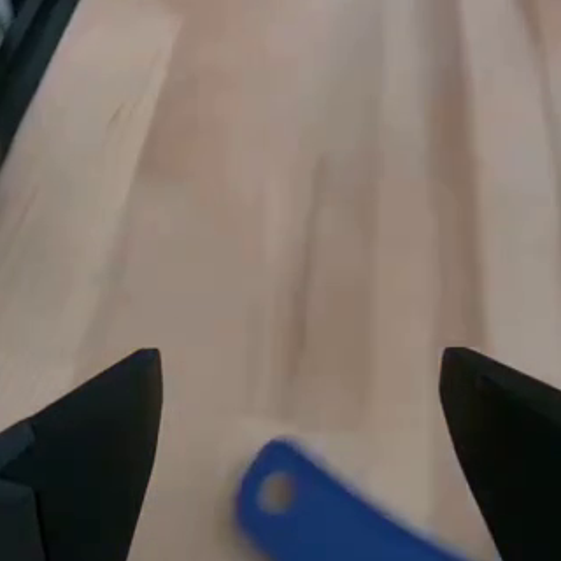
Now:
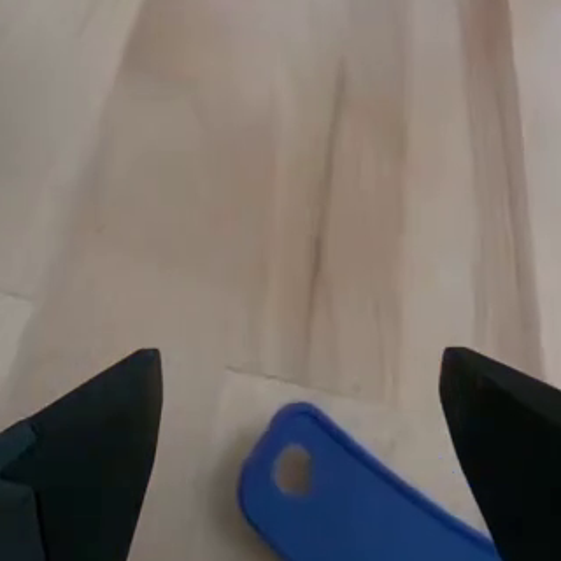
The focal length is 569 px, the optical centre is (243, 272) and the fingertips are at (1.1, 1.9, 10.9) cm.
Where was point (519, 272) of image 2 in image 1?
[477, 327]
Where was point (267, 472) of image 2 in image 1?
[254, 494]
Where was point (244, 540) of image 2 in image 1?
[239, 551]
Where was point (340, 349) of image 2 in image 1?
[319, 393]
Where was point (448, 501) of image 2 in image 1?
[415, 518]
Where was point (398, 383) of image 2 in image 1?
[370, 418]
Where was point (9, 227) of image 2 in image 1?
[55, 305]
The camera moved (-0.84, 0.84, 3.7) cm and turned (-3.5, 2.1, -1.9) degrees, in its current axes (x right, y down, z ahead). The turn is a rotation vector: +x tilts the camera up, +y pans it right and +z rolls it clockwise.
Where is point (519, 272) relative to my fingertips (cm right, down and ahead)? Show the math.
Match in image 1: (477, 327)
Lens distortion: small
Without the rotation = (477, 327) rotated by (3.5, -2.1, 1.9) degrees = (451, 299)
Shift in x = 451 − 519 = -68 px
Pixels from centre = 451 − 243 = 208 px
Depth = (focal length × move right − pixels from centre × move ahead) / shift = (569 × (-0.84) − 208 × 3.7) / (-68) = (-477.96 − 769.6) / (-68) = -1247.56 / (-68) = 18.3 cm
Right of the camera = (x − centre x) × depth / focal length = (519 − 243) × 18.3 / 569 = 8.9 cm
Down from the camera = (y − centre y) × depth / focal length = (272 − 272) × 18.3 / 569 = 0.0 cm
Offset = (right, down, depth) − fingertips = (8.9, 0.0, 18.3) − (1.1, 1.9, 10.9) = (7.8, -1.9, 7.4) cm
Is that point where the fingertips would close? no
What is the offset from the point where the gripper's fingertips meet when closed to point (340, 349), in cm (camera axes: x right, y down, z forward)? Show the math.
Match in image 1: (319, 393)
Lens distortion: small
Without the rotation = (319, 393) rotated by (3.5, -2.1, 1.9) degrees = (294, 359)
Shift in x = 294 − 340 = -46 px
Pixels from centre = 294 − 243 = 51 px
Depth = (focal length × move right − pixels from centre × move ahead) / shift = (569 × (-0.84) − 51 × 3.7) / (-46) = (-477.96 − 188.7) / (-46) = -666.66 / (-46) = 14.5 cm
Right of the camera = (x − centre x) × depth / focal length = (340 − 243) × 14.5 / 569 = 2.5 cm
Down from the camera = (y − centre y) × depth / focal length = (349 − 272) × 14.5 / 569 = 2.0 cm
Offset = (right, down, depth) − fingertips = (2.5, 2.0, 14.5) − (1.1, 1.9, 10.9) = (1.4, 0.1, 3.6) cm
Is that point where the fingertips would close? no
